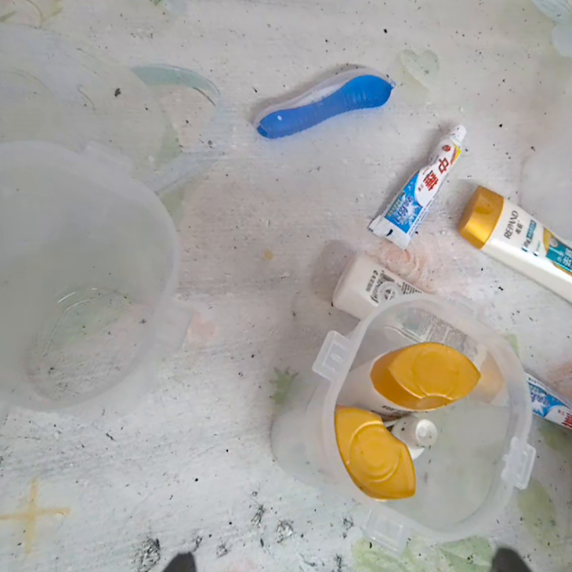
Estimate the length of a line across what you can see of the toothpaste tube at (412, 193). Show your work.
Physical size ≈ 8.6 cm
Edge pixels: (386, 238), (447, 135)
Size in pixels = √((447 - 386)² + (238 - 135)²) = 120 px
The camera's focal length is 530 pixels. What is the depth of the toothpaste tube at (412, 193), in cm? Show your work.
Distance = focal length × physical size / size in pixels = 530 × 8.6 / 120 = 38.0 cm
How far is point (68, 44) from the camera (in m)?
0.325
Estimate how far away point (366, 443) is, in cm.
19.5
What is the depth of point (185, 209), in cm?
31.7
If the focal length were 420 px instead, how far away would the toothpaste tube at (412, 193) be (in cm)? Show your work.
Distance = focal length × physical size / size in pixels = 420 × 8.6 / 120 = 30.1 cm
